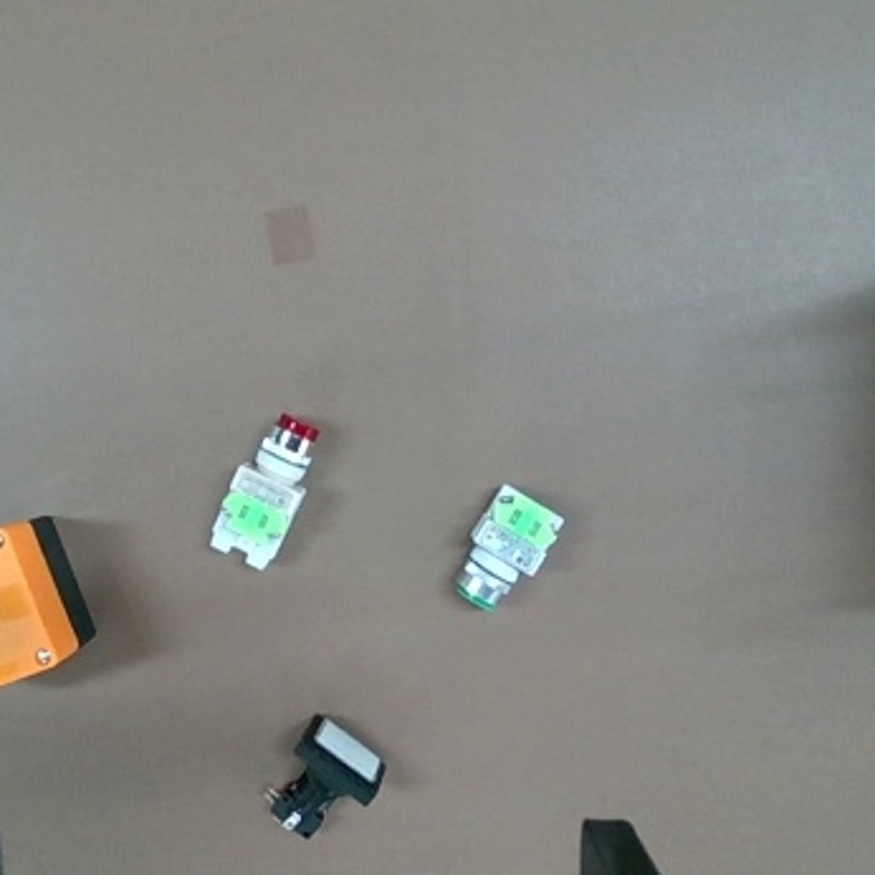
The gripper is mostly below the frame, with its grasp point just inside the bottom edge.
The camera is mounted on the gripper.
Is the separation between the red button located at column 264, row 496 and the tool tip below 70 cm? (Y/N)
Y
